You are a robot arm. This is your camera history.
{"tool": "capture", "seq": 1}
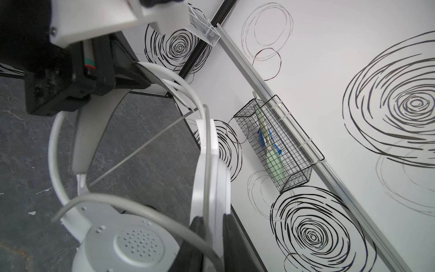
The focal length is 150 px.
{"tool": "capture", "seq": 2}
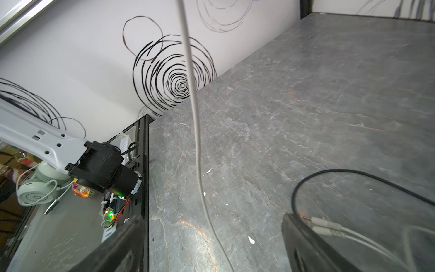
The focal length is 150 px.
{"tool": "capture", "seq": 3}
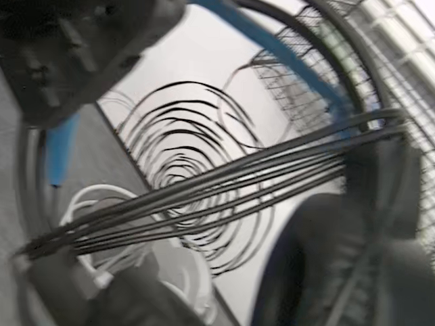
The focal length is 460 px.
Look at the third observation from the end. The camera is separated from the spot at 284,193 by 61.2 cm.
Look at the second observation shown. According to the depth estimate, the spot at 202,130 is 42.6 cm from the camera.
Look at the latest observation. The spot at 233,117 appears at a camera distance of 74.2 cm.
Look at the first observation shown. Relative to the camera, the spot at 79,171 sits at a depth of 17.1 cm.
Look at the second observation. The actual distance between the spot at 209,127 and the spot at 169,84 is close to 29.3 cm.
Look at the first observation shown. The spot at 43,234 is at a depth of 30.9 cm.
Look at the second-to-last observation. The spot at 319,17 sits 49.9 cm from the camera.
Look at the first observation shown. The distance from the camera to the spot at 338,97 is 48.5 cm.
